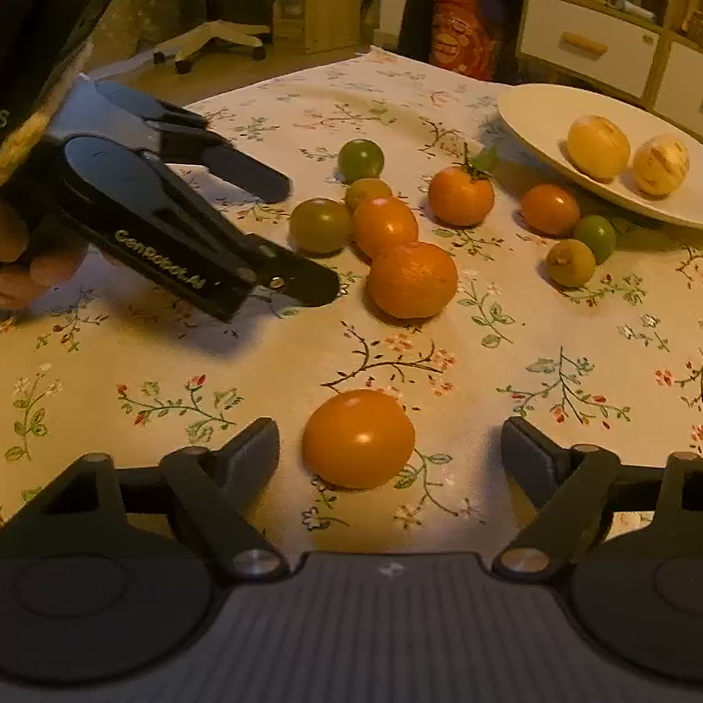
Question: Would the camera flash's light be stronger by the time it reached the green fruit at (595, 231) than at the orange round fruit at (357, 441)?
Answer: No

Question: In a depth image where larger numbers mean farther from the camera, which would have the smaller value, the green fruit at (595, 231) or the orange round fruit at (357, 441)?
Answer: The orange round fruit

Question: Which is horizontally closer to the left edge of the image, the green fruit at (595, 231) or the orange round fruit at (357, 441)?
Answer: The orange round fruit

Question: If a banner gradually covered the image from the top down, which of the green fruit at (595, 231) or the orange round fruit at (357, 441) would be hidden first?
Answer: The green fruit

